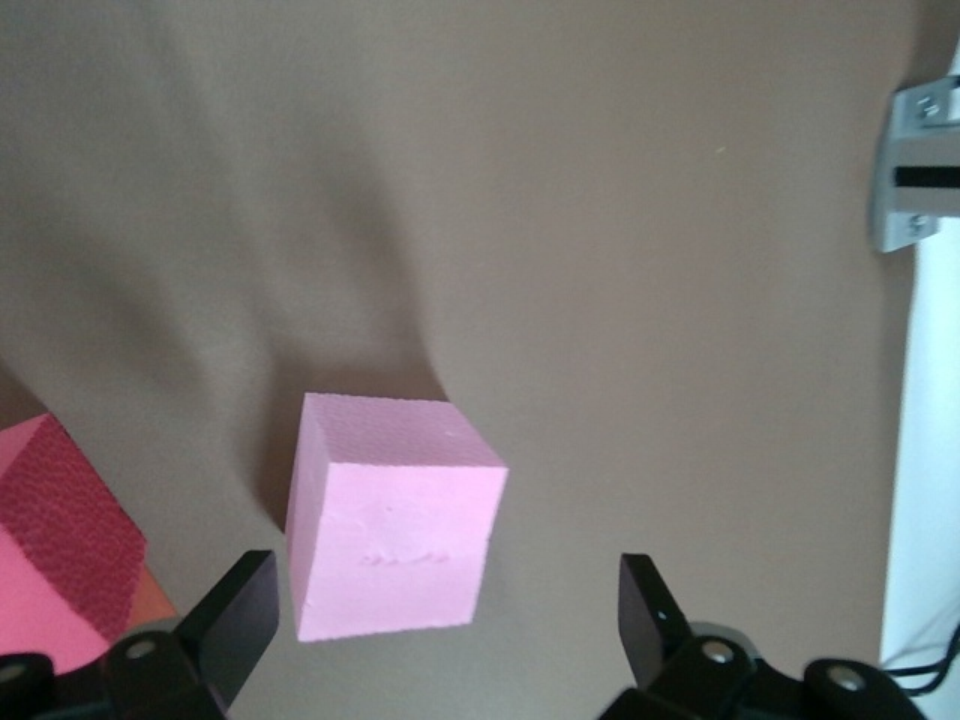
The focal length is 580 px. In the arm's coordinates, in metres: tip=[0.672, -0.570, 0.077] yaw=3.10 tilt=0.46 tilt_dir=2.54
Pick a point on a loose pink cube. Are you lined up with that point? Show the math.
Loose pink cube: pixel (392, 515)
Spot straight below the gripper: (421, 537)
Gap right in the picture ≈ -0.008 m
Gap up in the picture ≈ 0.011 m
Picture right, in the arm's axes = (cos(yaw), sin(yaw)) = (cos(3.10), sin(3.10)) = (-0.999, 0.042)
Picture up, in the arm's axes = (-sin(yaw), cos(yaw)) = (-0.042, -0.999)
Move = gap right · picture right + gap up · picture up = -0.008 · (-0.999, 0.042) + 0.011 · (-0.042, -0.999) = (0.008, -0.011) m
New position = tip + move = (0.672, -0.570) + (0.008, -0.011) = (0.680, -0.581) m
Distance to move = √(0.008² + (-0.011)²) = 0.014 m
Lined up (within 0.02 m)? 0.014 < 0.02, so yes
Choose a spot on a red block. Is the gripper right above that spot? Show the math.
Red block: pixel (66, 518)
Spot straight below the gripper: (421, 537)
Gap right in the picture ≈ -0.099 m
Gap up in the picture ≈ 0.018 m
Picture right, in the arm's axes = (cos(yaw), sin(yaw)) = (cos(3.10), sin(3.10)) = (-0.999, 0.042)
Picture up, in the arm's axes = (-sin(yaw), cos(yaw)) = (-0.042, -0.999)
Move = gap right · picture right + gap up · picture up = -0.099 · (-0.999, 0.042) + 0.018 · (-0.042, -0.999) = (0.098, -0.022) m
New position = tip + move = (0.672, -0.570) + (0.098, -0.022) = (0.770, -0.592) m
Distance to move = √(0.098² + (-0.022)²) = 0.100 m
Lined up (within 0.02 m)? 0.100 ≥ 0.02, so no
